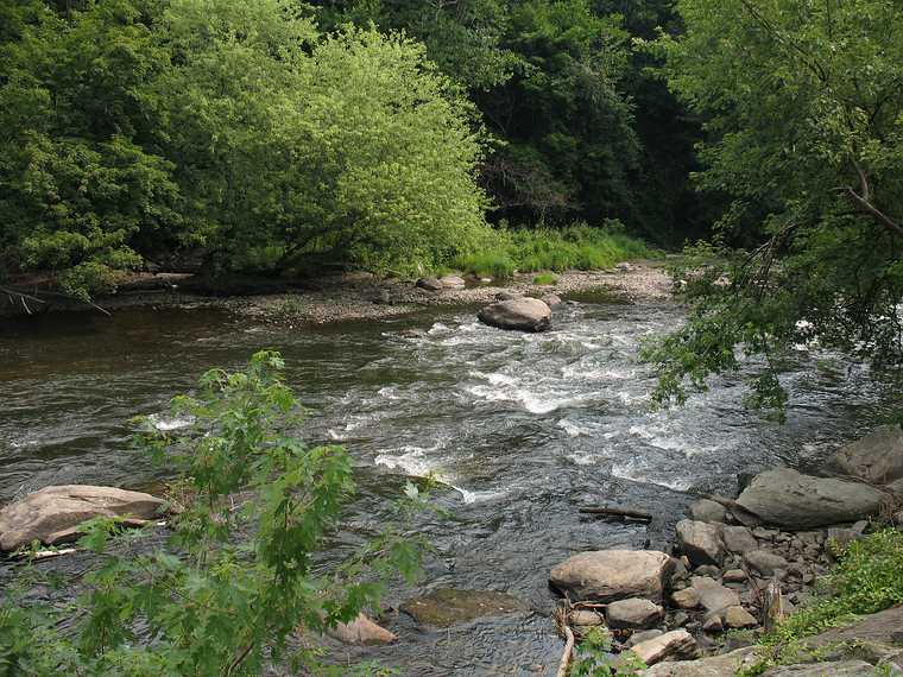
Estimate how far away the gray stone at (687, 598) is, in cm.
702.7
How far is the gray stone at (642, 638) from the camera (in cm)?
643.0
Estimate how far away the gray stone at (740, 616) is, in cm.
653.9
